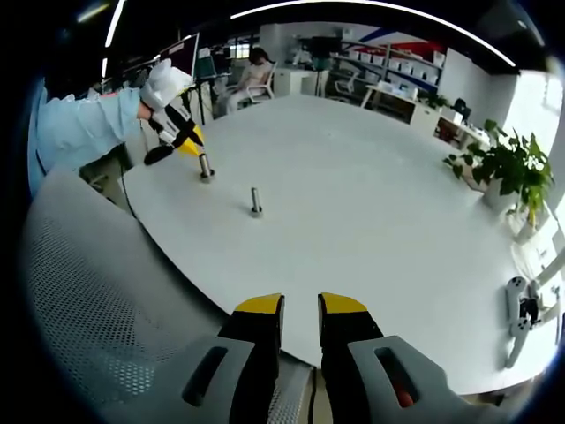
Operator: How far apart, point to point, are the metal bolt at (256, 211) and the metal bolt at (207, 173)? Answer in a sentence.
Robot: distance from the metal bolt at (256, 211) to the metal bolt at (207, 173) is roughly 16.7 centimetres
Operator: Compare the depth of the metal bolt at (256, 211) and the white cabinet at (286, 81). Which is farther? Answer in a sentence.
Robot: Ranking the metal bolt at (256, 211) and the white cabinet at (286, 81) by depth, the farther comes out as the white cabinet.
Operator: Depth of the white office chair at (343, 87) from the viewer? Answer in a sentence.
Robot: From the viewpoint of this photo, the white office chair at (343, 87) is 355.4 centimetres away.
